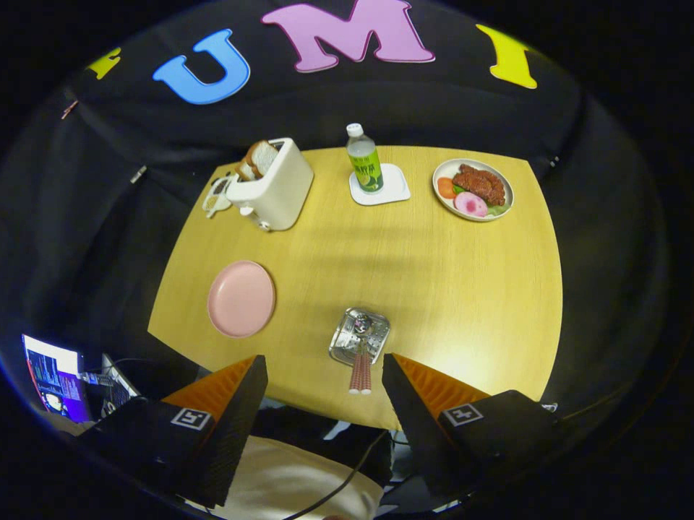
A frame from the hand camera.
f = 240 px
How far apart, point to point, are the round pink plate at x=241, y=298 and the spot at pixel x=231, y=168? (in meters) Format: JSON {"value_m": 0.674}
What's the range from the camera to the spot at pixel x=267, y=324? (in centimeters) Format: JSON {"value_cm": 49.0}
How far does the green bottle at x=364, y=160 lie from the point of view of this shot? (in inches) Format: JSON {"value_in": 17.4}
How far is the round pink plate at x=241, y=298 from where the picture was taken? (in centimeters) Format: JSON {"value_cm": 53.4}
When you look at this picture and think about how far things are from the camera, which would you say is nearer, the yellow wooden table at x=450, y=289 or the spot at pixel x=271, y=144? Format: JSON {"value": "yellow wooden table at x=450, y=289"}
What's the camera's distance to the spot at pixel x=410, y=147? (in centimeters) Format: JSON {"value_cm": 60.4}
